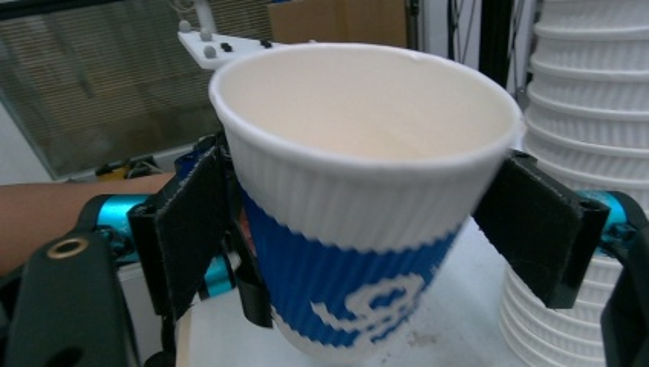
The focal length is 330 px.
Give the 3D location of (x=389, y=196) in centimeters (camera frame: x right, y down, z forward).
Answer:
(1.2, 0.2, 6.1)

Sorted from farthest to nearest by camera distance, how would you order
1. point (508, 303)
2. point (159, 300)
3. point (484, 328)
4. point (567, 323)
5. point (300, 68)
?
point (484, 328), point (508, 303), point (567, 323), point (300, 68), point (159, 300)

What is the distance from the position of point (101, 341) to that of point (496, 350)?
0.261 meters

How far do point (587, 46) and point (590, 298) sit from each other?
126 mm

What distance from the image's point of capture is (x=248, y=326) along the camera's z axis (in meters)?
0.289

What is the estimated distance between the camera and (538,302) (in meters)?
0.195

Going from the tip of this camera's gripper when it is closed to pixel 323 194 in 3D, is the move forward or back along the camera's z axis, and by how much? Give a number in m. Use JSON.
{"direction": "back", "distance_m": 0.050}

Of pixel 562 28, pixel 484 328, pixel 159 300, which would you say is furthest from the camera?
pixel 484 328

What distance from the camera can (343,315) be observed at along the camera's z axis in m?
0.097

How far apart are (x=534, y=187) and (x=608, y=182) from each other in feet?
0.299

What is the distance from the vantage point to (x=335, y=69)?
0.106 meters

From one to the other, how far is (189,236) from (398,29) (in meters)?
1.951

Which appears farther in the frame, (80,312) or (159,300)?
(159,300)

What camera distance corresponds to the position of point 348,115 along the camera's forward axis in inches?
4.49

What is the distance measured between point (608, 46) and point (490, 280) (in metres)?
0.214

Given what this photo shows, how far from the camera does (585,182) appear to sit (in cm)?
14.6

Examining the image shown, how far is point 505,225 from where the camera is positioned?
0.294 feet

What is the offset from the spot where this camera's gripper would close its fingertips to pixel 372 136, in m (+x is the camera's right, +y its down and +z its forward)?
(0.008, -0.023, 0.004)

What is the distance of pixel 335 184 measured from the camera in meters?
0.060

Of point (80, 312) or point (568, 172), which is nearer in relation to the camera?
point (80, 312)

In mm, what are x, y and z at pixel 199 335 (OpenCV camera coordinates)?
(-108, 133, 289)

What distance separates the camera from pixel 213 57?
161mm

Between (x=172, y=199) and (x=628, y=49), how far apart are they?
16.2 cm

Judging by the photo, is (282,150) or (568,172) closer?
(282,150)

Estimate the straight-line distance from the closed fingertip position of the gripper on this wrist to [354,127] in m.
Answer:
0.026

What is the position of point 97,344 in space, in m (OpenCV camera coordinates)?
(-0.031, 0.022, 0.045)

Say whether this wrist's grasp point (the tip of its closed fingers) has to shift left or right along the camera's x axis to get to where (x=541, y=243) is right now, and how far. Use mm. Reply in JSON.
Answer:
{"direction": "right", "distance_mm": 43}
